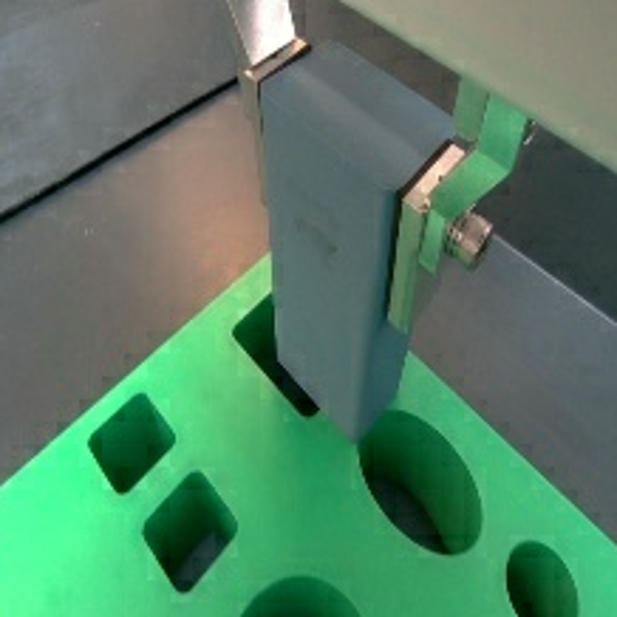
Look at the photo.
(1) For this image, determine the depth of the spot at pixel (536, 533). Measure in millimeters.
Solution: about 168 mm
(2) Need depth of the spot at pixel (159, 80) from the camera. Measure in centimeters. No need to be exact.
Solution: about 38 cm
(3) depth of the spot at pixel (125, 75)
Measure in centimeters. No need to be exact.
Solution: about 37 cm
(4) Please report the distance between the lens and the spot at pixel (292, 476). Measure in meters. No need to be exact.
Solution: about 0.18 m
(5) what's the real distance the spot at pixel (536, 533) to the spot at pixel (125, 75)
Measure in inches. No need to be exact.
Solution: about 15 in
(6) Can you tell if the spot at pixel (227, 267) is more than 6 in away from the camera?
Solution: yes
